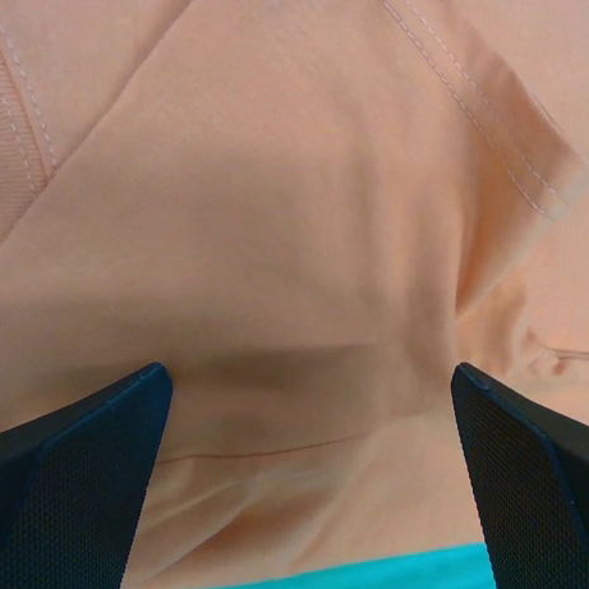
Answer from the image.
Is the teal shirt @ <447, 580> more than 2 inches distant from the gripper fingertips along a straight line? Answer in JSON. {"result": true}
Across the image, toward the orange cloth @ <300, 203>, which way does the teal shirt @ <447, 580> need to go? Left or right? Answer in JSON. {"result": "left"}
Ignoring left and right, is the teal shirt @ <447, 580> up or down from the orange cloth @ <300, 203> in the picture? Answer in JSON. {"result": "down"}
